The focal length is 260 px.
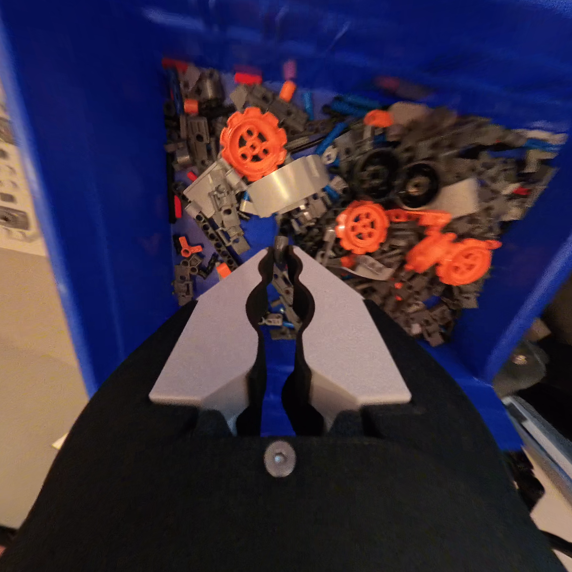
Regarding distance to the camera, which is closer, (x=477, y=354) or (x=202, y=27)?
(x=202, y=27)

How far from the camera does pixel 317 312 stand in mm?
90

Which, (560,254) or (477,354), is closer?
(560,254)

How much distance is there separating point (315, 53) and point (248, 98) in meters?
0.052

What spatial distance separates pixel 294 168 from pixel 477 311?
0.656 ft

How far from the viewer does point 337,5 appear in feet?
0.273

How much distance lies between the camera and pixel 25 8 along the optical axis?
7.1 cm

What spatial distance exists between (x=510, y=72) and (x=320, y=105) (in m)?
0.094

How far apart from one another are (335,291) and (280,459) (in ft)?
0.198

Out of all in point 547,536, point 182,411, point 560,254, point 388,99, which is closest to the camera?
point 182,411

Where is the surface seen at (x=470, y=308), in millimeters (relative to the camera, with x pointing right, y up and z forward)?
(165, -19, 238)

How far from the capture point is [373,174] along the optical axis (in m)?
0.164

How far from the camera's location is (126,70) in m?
0.117

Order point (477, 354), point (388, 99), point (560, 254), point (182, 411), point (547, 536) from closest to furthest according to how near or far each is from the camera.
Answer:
point (182, 411)
point (388, 99)
point (560, 254)
point (477, 354)
point (547, 536)

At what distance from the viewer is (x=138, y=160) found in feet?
0.460

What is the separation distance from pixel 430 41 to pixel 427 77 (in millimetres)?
32

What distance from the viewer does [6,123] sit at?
13.1cm

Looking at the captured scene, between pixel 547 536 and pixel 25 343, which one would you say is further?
pixel 547 536

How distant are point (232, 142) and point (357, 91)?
8.0cm

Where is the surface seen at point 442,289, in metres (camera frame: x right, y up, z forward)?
(0.136, -0.002, 0.232)

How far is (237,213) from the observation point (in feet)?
0.602

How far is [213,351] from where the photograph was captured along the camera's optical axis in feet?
0.248

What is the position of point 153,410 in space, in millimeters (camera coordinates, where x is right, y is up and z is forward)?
(-31, -29, 62)
